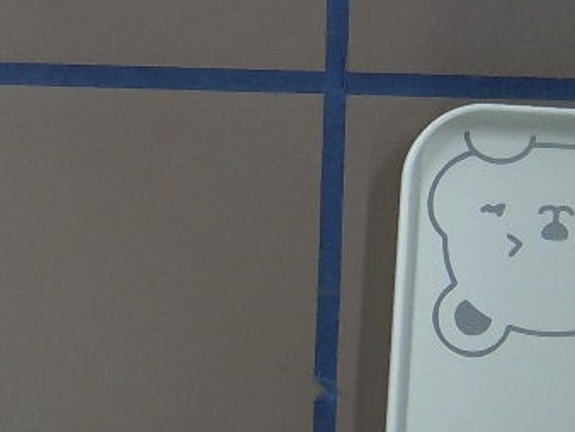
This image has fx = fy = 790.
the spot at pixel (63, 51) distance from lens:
33.7 centimeters
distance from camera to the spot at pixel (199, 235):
34.8 centimeters
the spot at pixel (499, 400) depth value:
36.6 centimeters
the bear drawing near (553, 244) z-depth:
36.6 centimeters
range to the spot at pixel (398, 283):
35.2 centimeters
